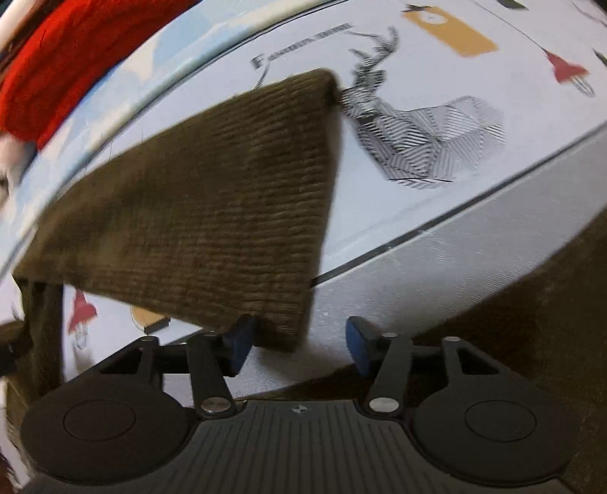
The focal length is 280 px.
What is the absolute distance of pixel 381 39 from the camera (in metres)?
0.250

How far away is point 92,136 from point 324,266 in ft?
1.520

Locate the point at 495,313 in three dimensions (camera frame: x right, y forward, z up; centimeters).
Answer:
(12.0, 14.4, -4.0)

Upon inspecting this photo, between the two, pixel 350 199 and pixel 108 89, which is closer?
pixel 350 199

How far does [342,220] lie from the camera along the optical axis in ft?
0.661

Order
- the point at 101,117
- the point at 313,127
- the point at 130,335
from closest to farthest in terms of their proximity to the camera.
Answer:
the point at 313,127, the point at 130,335, the point at 101,117

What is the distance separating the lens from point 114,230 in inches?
9.39

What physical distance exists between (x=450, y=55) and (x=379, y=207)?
0.201m

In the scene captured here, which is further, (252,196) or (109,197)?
(109,197)

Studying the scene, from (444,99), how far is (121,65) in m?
0.620

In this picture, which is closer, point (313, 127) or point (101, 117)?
point (313, 127)

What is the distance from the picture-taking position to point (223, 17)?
0.361m

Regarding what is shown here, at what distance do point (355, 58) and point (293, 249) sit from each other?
22.0cm

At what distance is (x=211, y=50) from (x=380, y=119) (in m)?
0.283

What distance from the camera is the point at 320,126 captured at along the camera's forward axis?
0.190 m

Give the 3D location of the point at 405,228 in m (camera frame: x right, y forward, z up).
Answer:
(0.069, 0.186, 0.013)

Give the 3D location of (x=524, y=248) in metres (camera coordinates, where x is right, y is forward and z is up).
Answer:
(0.155, 0.156, 0.000)

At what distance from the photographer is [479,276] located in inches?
6.36

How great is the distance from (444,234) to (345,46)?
235mm

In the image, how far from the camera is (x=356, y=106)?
0.229 metres

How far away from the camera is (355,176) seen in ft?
0.687

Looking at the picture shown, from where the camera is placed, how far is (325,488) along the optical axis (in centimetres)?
3.4

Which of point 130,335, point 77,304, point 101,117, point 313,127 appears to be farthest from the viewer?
point 101,117
